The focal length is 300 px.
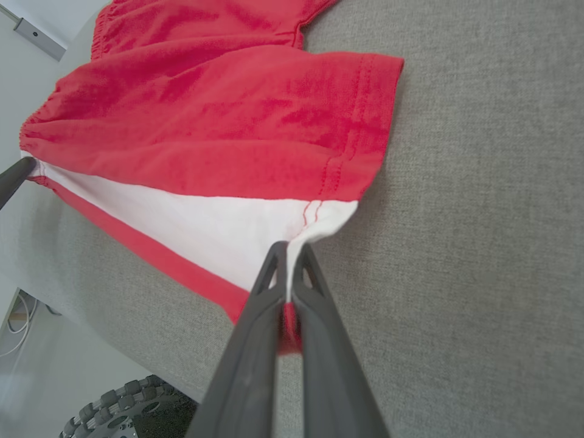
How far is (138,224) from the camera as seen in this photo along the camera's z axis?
0.186 meters

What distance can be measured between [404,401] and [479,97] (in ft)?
0.417

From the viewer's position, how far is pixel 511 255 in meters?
0.105

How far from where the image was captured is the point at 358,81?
5.48 inches

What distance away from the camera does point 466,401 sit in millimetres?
102

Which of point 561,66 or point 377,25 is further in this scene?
point 377,25

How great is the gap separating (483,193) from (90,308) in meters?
0.275

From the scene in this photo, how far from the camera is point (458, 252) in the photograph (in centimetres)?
11.3

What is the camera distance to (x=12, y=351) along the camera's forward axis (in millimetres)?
964

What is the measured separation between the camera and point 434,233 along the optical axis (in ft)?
0.391

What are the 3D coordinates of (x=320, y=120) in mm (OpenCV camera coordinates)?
(14, -48, 147)

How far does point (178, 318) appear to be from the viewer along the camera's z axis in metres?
0.182

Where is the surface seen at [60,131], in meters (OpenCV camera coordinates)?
(-0.181, -0.068, 0.232)

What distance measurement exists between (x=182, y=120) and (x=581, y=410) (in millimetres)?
226

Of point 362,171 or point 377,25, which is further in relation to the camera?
point 377,25

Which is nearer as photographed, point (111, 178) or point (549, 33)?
point (549, 33)

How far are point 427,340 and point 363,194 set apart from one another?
2.52 inches

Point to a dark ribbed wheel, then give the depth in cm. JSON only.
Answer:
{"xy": [125, 408], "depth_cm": 40.8}
